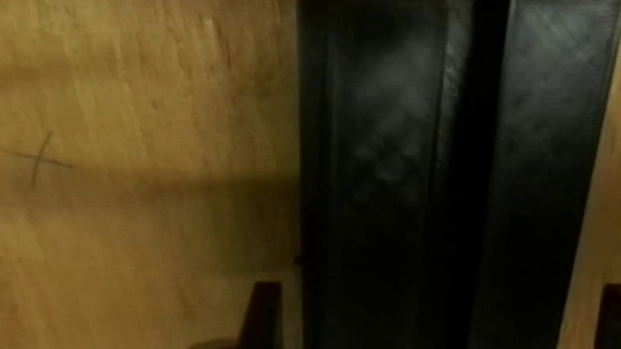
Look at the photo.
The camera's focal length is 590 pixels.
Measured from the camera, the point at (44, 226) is 18 centimetres away.
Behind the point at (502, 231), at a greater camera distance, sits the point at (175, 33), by 3 centimetres.
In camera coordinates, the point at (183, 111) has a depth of 17 centimetres.
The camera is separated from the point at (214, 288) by 19 centimetres.
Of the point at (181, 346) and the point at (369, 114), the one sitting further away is the point at (181, 346).
